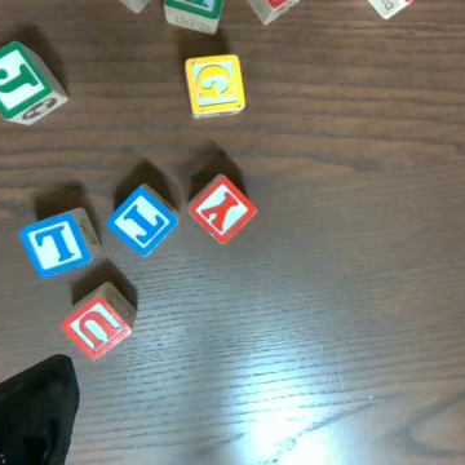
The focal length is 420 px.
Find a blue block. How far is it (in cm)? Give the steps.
Pixel: (144, 220)
Endpoints: (123, 240), (163, 201)
Span in the image = sqrt((163 - 123)^2 + (240 - 201)^2) = 56 px
True span ≈ 3.2 cm
Distance = focal length * true span / span in the image = 420 * 3.2 / 56 = 24.0 cm
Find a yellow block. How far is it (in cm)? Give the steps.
Pixel: (212, 71)
Endpoints: (212, 57), (219, 115)
Span in the image = sqrt((219 - 212)^2 + (115 - 57)^2) = 58 px
True span ≈ 3.1 cm
Distance = focal length * true span / span in the image = 420 * 3.1 / 58 = 22.4 cm
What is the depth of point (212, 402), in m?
0.302
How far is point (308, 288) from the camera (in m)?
0.301
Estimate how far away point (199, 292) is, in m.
0.286
